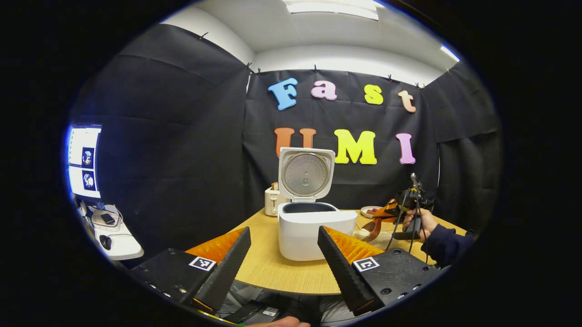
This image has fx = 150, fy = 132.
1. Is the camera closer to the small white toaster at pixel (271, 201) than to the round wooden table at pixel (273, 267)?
No.
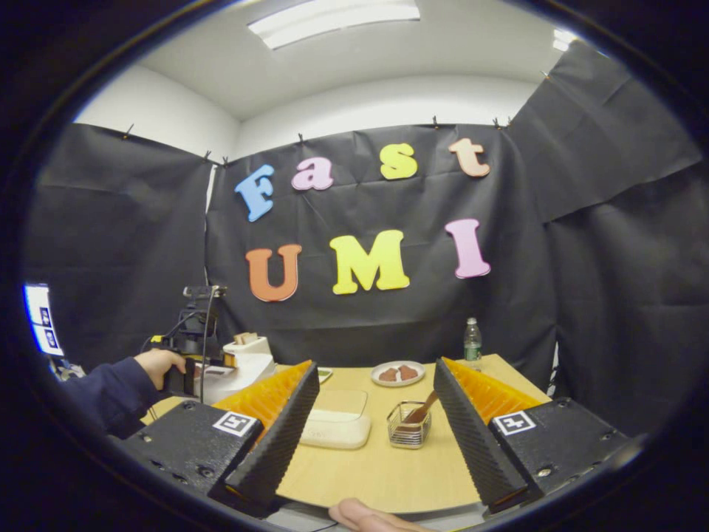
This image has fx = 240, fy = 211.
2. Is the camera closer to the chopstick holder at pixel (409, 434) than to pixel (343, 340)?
Yes.
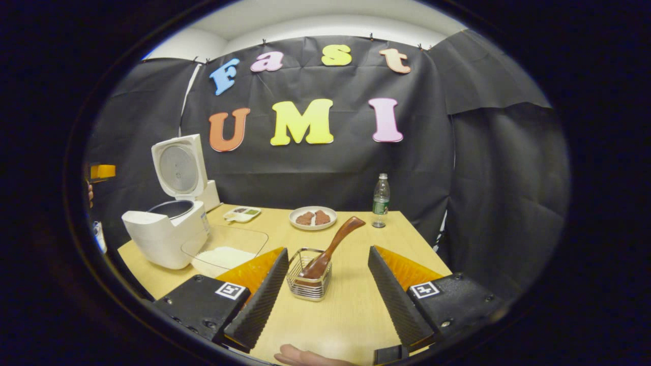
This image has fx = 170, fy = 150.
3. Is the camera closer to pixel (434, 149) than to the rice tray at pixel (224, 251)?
No.
